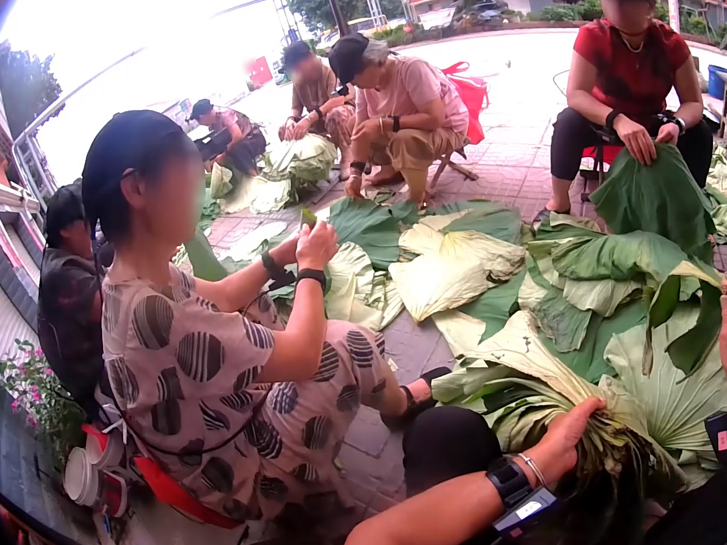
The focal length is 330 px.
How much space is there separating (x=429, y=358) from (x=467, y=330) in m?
0.14

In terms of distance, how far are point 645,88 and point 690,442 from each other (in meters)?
1.03

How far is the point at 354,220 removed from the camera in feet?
4.62

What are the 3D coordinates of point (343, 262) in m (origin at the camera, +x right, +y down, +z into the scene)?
(-0.080, -0.037, 1.316)

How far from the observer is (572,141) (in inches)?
34.60

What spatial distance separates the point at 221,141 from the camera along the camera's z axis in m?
2.24

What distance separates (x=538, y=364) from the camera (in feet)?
1.41

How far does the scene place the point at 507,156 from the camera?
5.323ft

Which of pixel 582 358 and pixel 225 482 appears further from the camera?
pixel 582 358

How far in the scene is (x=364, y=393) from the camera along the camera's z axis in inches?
24.23

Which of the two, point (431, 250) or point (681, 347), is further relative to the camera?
point (431, 250)

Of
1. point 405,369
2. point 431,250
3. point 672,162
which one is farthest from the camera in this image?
point 431,250

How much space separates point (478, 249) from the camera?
1118 mm

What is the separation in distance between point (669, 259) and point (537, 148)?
1239mm

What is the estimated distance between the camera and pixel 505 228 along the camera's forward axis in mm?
1162

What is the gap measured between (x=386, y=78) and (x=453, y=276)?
2.734 ft

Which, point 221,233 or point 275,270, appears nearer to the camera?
point 275,270

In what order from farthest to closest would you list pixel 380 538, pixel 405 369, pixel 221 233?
pixel 221 233
pixel 405 369
pixel 380 538

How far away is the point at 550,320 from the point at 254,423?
76.4 centimetres

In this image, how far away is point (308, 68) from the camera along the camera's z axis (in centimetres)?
170.5

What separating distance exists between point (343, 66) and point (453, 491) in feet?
4.18

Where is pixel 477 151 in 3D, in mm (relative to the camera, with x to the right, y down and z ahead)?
(635, -710, 1761)

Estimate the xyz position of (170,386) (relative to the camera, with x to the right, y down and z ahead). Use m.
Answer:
(-0.277, 0.150, 0.386)
